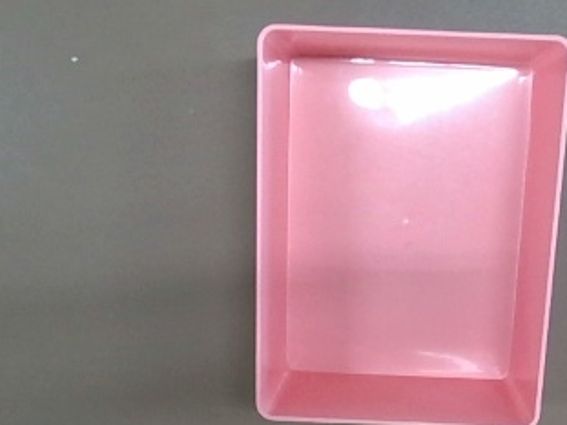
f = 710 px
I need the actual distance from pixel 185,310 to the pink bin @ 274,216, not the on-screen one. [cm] Around 15.2 cm, point to point.
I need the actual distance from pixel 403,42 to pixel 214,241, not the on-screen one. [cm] Around 25.6 cm, point to point.
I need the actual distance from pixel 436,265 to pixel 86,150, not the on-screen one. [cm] Around 34.5 cm, point to point.
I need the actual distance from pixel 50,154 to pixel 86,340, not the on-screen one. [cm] Around 18.3 cm, point to point.
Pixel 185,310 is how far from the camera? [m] Estimated at 0.704 m.
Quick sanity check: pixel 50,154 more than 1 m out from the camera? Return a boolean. false
